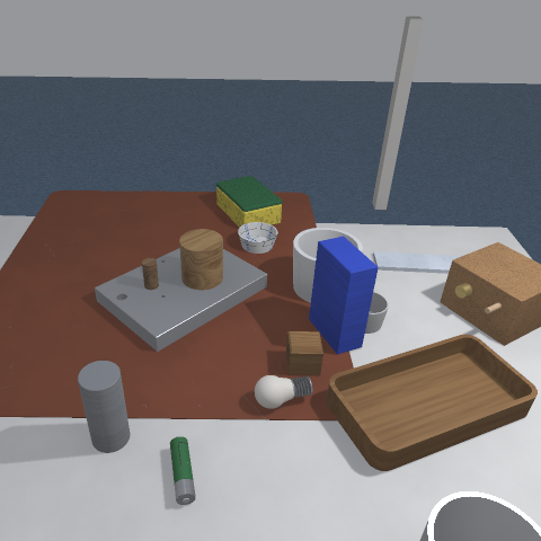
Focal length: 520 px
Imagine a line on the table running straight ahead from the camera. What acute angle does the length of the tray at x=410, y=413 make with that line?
Approx. 62°

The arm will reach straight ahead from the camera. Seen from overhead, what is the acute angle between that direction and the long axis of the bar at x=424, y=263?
Approx. 89°

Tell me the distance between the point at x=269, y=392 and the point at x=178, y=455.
Approx. 3.6 inches

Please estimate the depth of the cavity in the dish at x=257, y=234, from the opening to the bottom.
Approx. 0.7 inches

